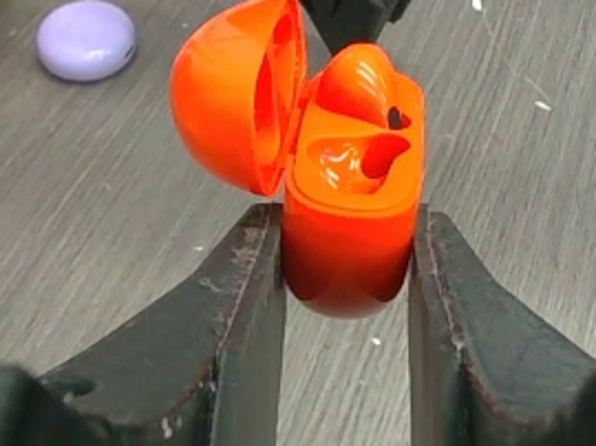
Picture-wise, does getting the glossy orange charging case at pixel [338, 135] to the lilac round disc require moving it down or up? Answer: up
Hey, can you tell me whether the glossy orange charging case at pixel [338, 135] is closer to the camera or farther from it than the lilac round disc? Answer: closer
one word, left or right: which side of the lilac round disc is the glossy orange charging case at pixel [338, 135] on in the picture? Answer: right
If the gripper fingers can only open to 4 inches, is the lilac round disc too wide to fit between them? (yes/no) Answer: No.
